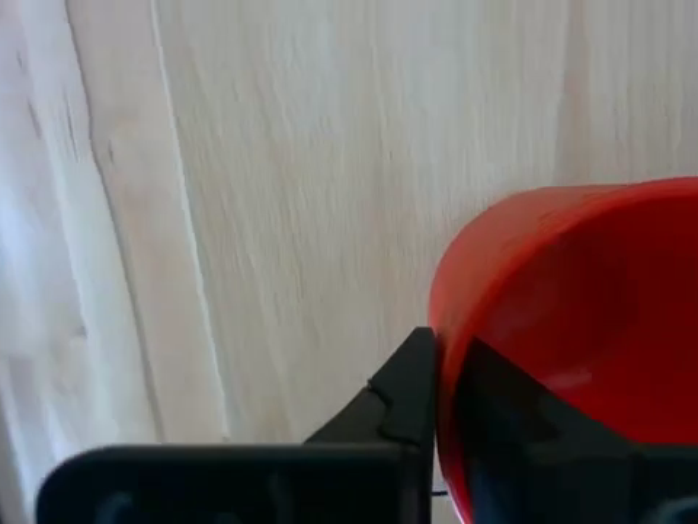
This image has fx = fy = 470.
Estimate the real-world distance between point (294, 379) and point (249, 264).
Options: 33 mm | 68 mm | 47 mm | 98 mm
47 mm
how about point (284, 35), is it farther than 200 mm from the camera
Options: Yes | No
No
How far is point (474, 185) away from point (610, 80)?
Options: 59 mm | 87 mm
59 mm
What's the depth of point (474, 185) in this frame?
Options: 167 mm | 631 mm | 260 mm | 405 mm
167 mm
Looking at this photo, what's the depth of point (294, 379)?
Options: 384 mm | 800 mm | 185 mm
185 mm
